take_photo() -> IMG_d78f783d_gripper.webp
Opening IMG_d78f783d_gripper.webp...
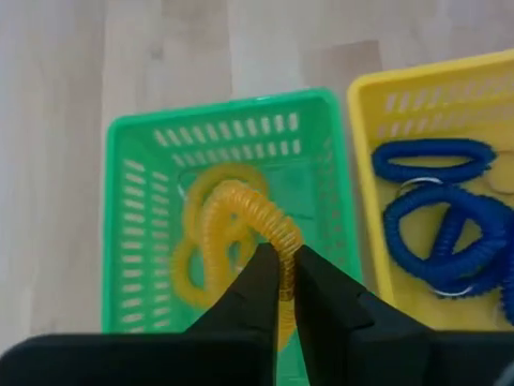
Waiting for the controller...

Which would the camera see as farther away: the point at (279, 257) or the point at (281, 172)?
The point at (281, 172).

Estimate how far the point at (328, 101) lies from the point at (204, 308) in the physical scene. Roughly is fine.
Roughly 13 cm.

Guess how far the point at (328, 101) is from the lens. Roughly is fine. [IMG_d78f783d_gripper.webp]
Roughly 15 cm.

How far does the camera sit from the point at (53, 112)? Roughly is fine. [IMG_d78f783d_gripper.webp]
Roughly 25 cm.

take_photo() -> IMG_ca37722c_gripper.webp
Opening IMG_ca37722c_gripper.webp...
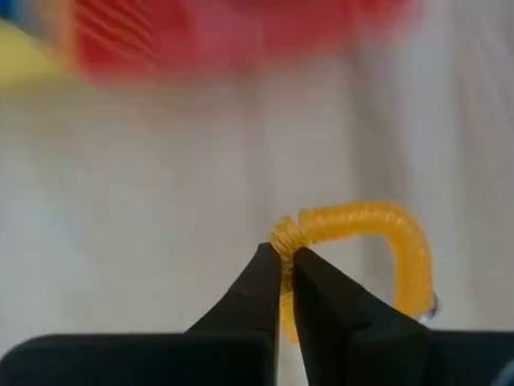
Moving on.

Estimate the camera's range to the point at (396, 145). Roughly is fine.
Roughly 16 cm.

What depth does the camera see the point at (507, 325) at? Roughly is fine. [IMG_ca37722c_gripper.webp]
Roughly 16 cm.

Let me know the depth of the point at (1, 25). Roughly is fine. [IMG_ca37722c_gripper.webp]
Roughly 16 cm.

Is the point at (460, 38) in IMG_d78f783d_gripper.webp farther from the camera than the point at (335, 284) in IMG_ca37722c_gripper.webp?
Yes.

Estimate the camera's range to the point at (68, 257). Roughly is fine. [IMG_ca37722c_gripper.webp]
Roughly 18 cm.

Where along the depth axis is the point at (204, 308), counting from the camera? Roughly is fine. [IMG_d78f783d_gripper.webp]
Roughly 20 cm.

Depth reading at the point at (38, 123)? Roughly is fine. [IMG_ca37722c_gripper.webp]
Roughly 17 cm.

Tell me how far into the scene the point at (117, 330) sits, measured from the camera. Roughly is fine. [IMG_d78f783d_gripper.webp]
Roughly 16 cm.

